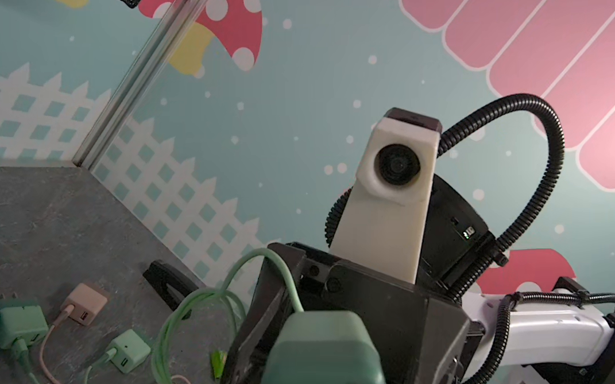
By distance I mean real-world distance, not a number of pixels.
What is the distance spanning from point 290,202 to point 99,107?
42.8 cm

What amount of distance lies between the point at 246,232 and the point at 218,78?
0.989ft

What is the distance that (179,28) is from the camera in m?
0.811

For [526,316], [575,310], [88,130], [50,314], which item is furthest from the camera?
[88,130]

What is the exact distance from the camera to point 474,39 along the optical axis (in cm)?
70.4

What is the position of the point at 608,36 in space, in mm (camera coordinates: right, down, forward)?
(513, -246, 649)

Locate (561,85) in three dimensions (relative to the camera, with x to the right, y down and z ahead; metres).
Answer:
(0.447, -0.174, 0.671)

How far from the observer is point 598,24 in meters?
0.652

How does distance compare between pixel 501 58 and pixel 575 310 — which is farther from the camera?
pixel 501 58

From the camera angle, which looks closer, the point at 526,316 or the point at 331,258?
the point at 331,258

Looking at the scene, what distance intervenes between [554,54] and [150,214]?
83.6 cm

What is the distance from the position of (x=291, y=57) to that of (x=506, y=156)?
1.463ft

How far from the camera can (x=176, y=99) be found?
2.713ft

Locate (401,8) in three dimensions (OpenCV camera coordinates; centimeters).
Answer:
(17.7, -32.0, 73.2)

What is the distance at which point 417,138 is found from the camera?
0.606 feet

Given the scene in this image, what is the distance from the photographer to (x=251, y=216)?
80.0 cm

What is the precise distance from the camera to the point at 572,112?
2.192 ft

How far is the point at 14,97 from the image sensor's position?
0.637 metres

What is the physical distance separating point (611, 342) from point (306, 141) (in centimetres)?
55.9

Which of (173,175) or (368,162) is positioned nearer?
(368,162)

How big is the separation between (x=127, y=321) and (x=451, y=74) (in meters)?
0.666

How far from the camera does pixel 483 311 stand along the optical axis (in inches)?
13.52

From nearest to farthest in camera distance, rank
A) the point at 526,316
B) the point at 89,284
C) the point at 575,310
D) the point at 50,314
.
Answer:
the point at 526,316
the point at 575,310
the point at 50,314
the point at 89,284
